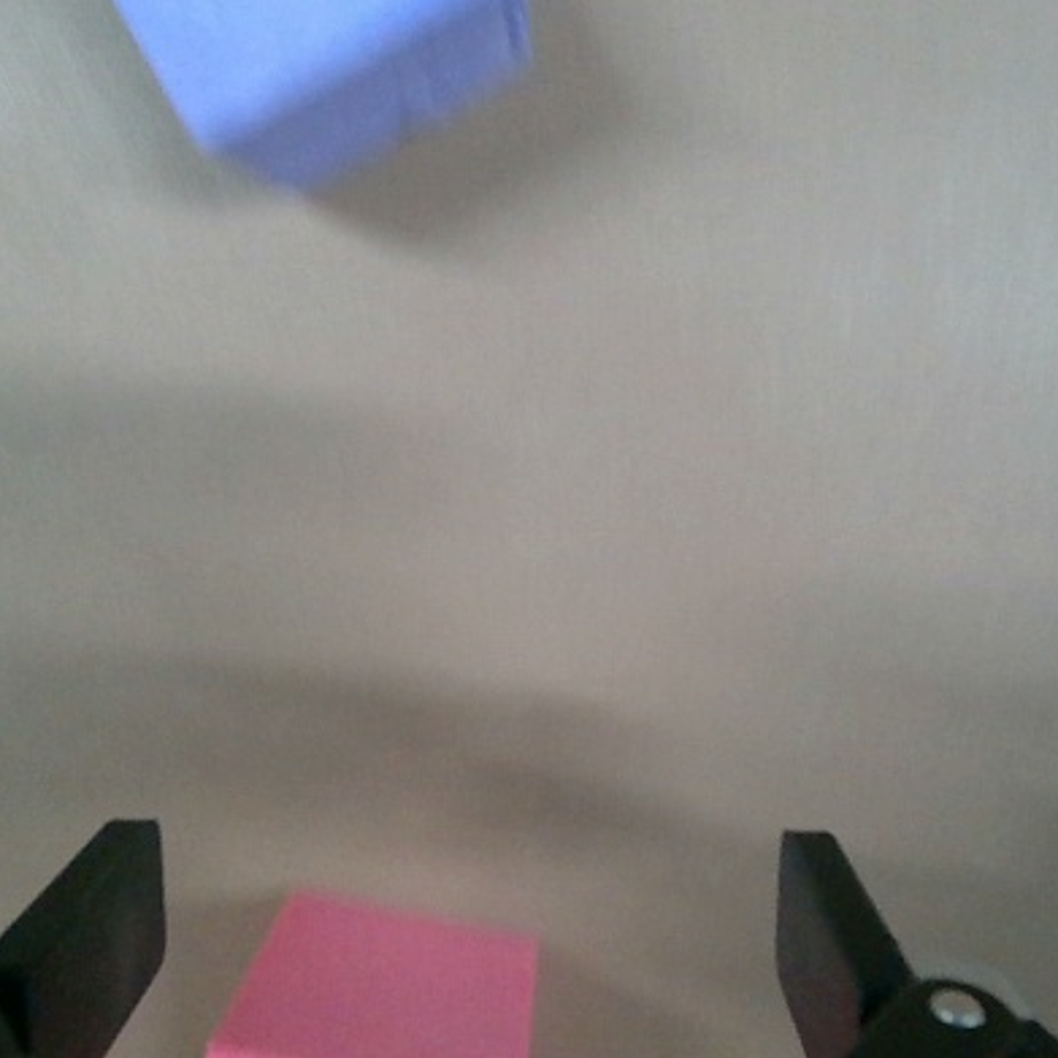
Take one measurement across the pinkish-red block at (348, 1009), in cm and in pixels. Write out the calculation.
Actual span ≈ 6.3 cm
Edges: (228, 1009), (534, 1009)
Span in pixels = 534 − 228 = 306 px
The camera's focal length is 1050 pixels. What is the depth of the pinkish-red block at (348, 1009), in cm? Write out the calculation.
Distance from the camera = focal length × actual span ÷ span in pixels = 1050 × 6.3 ÷ 306 = 21.6 cm
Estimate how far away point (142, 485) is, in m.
0.235
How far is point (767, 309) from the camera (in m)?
0.225
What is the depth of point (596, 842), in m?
0.242
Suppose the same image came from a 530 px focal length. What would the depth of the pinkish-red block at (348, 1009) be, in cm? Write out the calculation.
Distance from the camera = focal length × actual span ÷ span in pixels = 530 × 6.3 ÷ 306 = 10.9 cm
